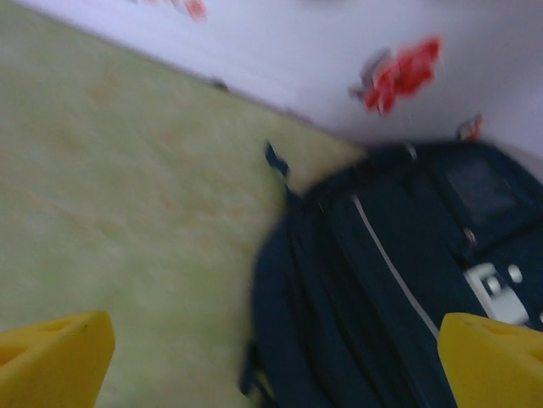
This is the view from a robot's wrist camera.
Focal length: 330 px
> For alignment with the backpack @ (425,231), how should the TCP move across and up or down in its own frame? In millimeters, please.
right 170 mm, then down 140 mm
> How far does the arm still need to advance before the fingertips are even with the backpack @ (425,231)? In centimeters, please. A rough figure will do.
25 cm
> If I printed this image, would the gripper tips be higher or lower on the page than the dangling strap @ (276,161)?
lower
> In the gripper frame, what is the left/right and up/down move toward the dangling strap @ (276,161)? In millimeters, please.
left 1 mm, then down 76 mm
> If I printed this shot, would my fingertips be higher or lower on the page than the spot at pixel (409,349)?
higher
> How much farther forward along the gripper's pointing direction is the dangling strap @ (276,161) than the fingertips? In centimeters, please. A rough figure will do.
30 cm
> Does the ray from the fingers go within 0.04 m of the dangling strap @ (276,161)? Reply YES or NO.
NO
